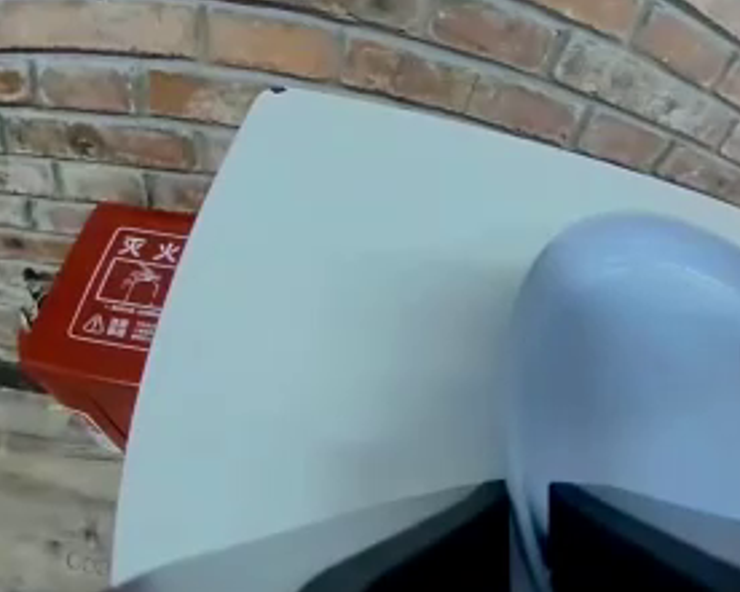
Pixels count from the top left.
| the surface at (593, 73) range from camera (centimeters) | 31.3 |
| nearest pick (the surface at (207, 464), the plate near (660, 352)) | surface at (207, 464) |
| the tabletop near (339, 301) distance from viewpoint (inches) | 6.0 |
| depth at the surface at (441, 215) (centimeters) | 19.1 |
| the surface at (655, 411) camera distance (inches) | 4.8 |
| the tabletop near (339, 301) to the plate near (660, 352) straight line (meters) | 0.131 |
